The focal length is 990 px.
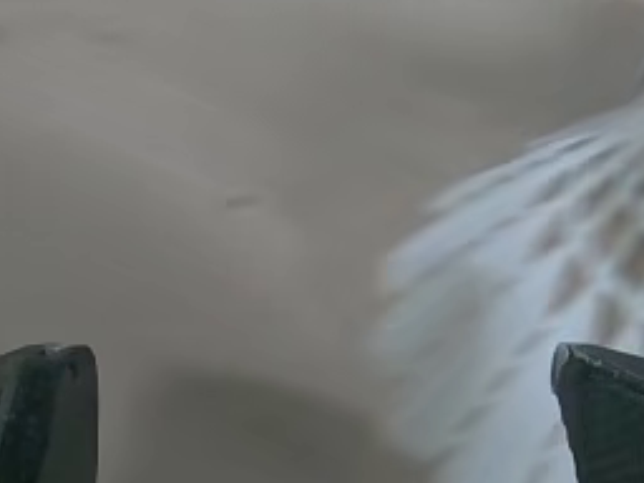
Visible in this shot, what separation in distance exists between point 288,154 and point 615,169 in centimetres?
4.6

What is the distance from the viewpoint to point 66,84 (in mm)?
136

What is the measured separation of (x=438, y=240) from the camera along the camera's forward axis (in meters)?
0.136

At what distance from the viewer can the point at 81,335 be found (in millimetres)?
115

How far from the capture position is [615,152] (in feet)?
0.465

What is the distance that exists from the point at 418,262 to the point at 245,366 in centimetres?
2.9

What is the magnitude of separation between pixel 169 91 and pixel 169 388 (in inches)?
1.79

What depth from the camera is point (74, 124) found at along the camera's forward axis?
0.435 feet

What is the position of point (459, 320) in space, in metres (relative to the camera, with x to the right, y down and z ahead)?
(0.018, 0.011, 0.132)

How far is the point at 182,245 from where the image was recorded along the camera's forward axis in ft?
0.413

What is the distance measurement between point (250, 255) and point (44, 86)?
0.125 ft

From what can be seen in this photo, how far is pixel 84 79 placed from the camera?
0.137 m

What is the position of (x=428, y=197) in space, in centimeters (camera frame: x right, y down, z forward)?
(1.5, -0.6, 13.9)

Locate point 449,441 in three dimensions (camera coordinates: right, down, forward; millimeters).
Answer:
(16, 25, 124)

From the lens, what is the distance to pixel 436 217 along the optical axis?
138 mm

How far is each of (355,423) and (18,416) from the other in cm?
5.5

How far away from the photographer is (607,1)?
16.9 centimetres
